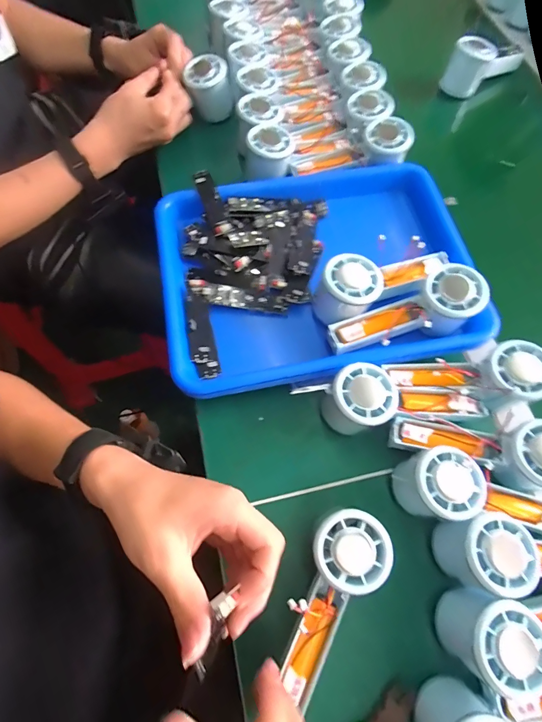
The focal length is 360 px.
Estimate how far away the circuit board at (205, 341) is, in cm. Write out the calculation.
Edge pixels: (191, 292), (208, 379)
True size: about 9.3 cm
Size in the image = sqrt((208 - 191)^2 + (379 - 292)^2) = 89 px
Distance = focal length * true size / size in the image = 360 * 9.3 / 89 = 37.6 cm
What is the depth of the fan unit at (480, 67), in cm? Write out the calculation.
Edge pixels: (455, 43), (520, 65)
True size: about 10.9 cm
Size in the image = sqrt((520 - 455)^2 + (65 - 43)^2) = 69 px
Distance = focal length * true size / size in the image = 360 * 10.9 / 69 = 56.9 cm
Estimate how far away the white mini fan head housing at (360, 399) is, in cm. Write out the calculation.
Edge pixels: (321, 401), (399, 401)
True size: about 7.5 cm
Size in the image = 399 - 321 = 78 px
Distance = focal length * true size / size in the image = 360 * 7.5 / 78 = 34.6 cm
